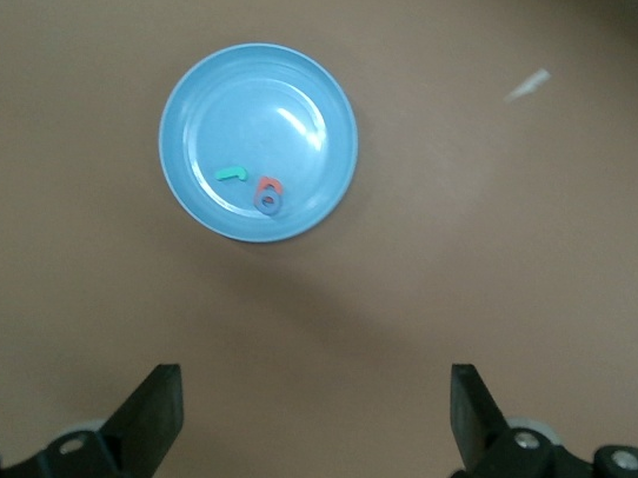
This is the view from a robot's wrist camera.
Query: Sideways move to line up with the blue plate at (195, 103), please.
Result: Something like 14.6 cm left.
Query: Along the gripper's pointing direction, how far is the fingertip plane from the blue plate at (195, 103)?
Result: 32.0 cm forward.
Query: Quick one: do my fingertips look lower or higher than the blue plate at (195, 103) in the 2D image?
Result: In the 2D image, the fingertips appear lower than the blue plate at (195, 103).
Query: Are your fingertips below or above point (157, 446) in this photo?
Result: The fingertips appear above point (157, 446) in the photo.
